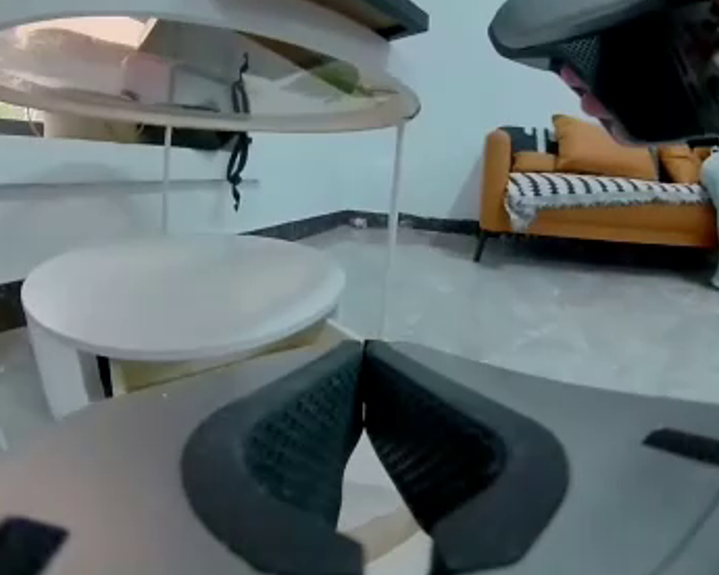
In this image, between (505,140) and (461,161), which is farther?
(461,161)

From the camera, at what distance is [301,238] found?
1533 mm

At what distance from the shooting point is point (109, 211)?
2.072 ft

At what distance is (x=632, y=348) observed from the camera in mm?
629

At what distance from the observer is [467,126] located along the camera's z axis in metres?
1.652

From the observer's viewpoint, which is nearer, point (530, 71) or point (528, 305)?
point (528, 305)

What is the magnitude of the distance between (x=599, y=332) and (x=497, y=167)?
2.346ft

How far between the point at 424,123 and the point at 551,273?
116.4 centimetres

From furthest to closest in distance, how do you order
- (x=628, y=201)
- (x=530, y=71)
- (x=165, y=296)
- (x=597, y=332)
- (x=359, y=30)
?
(x=530, y=71)
(x=628, y=201)
(x=597, y=332)
(x=165, y=296)
(x=359, y=30)

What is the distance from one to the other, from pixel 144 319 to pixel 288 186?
1.136 meters

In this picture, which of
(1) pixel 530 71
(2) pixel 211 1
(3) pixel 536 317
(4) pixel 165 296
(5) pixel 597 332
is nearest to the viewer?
(2) pixel 211 1

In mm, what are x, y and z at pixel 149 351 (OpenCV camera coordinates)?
(-172, 61, 245)

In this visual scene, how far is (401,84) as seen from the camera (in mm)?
229

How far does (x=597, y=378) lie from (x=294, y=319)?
58.8 centimetres

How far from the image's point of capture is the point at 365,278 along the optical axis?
1.083 meters

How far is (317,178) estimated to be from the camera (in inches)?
60.42

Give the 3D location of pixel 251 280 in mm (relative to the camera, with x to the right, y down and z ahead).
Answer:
(-145, -6, 422)

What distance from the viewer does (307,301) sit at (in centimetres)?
37.0

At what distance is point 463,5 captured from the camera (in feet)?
4.495

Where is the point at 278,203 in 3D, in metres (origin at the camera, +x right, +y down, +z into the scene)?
(-0.347, -0.346, 1.281)

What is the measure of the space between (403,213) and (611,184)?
1210 millimetres

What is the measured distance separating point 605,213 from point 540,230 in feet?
0.855

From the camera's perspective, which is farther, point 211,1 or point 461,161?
point 461,161
